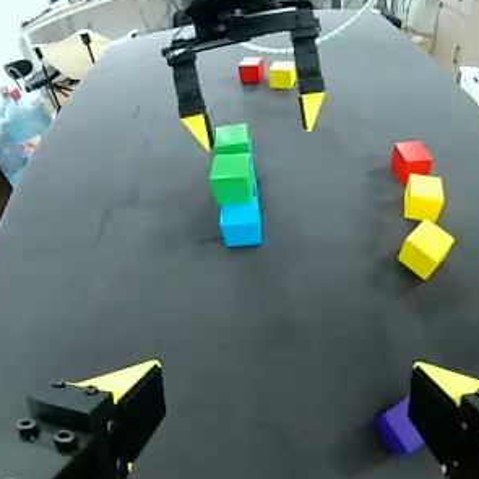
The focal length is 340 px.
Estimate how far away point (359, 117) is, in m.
0.40
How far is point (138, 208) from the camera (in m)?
0.33
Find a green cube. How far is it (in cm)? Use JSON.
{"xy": [231, 174], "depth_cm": 25.7}
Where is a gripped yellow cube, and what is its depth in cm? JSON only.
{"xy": [281, 72], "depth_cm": 42.9}
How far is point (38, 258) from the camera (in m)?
0.29
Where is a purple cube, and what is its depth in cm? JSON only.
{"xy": [397, 431], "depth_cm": 17.0}
